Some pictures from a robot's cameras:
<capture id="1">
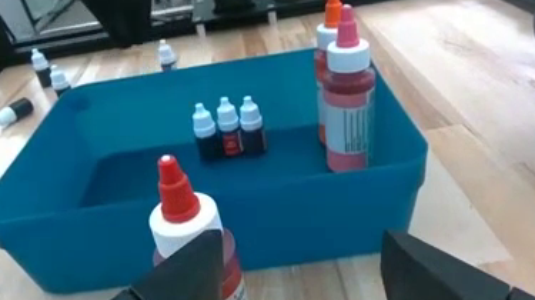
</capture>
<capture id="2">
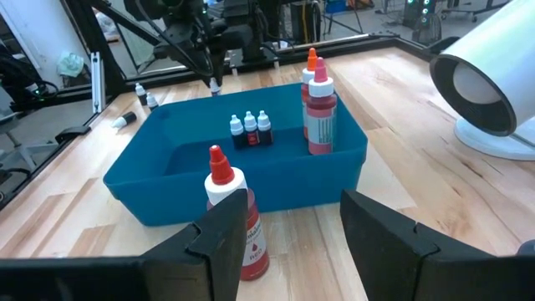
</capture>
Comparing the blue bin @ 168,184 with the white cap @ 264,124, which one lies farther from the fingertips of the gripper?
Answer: white cap
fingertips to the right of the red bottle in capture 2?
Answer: No.
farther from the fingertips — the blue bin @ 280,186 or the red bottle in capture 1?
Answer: red bottle
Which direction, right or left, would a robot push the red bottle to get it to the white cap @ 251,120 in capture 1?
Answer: left
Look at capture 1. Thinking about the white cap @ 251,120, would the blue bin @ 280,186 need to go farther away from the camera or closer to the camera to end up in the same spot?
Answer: farther
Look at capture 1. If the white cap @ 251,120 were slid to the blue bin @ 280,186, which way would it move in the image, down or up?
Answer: down
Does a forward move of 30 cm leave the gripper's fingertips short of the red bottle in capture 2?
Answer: No.
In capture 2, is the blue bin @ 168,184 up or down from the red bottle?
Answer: down
